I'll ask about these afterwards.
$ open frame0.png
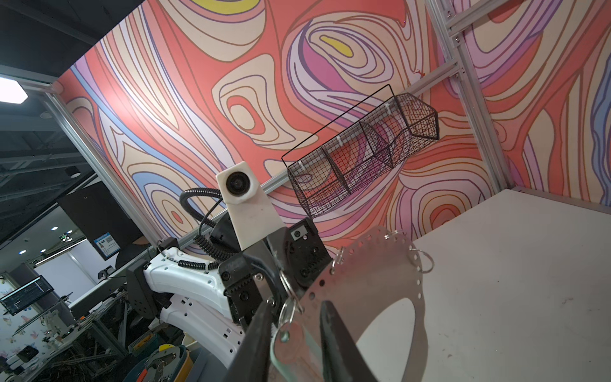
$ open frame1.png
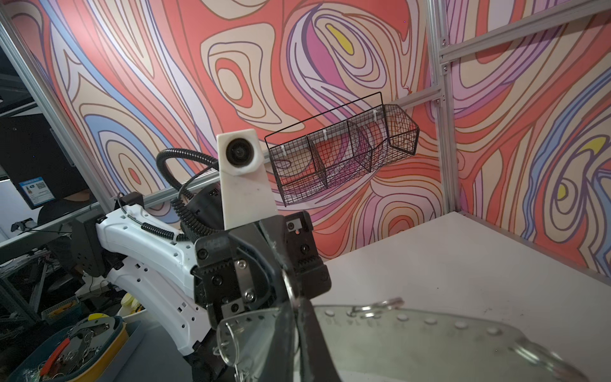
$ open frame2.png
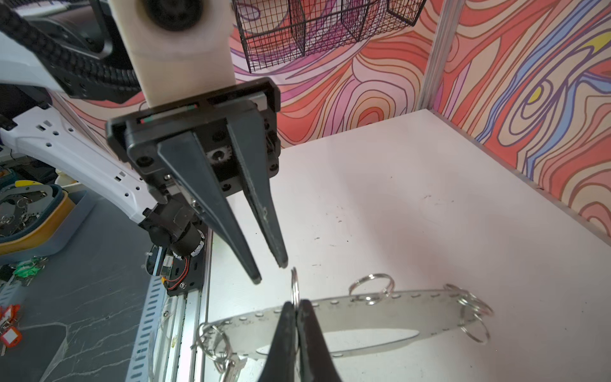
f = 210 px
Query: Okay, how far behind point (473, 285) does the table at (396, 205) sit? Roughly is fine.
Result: 5 inches.
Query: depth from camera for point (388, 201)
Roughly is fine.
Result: Estimated at 19 inches.
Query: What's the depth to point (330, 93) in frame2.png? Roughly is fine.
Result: Roughly 26 inches from the viewpoint.
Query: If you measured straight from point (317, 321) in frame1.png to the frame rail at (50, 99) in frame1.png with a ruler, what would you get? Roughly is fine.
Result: Best guess: 32 inches.
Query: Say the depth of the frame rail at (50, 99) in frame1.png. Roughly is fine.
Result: I'd estimate 21 inches.
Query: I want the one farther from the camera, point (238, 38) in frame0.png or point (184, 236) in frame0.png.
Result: I think point (184, 236) in frame0.png.
